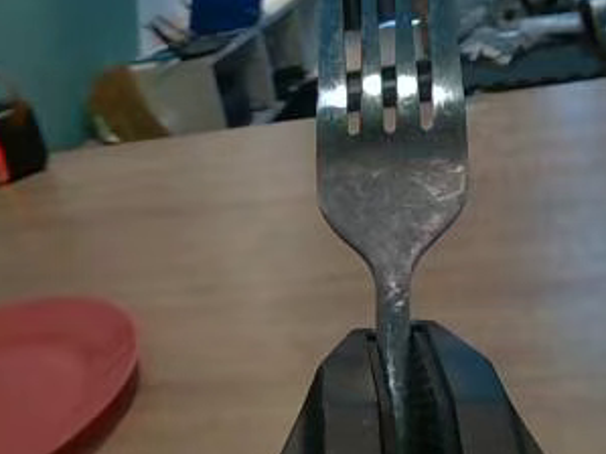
Query: For this image, determine the depth of the fork. I need it in cm.
Result: Somewhere near 12.8 centimetres.
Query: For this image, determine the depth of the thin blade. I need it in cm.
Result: This photo doesn't show any thin blade.
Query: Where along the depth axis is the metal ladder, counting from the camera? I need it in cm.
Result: There isn't a metal ladder in this view.
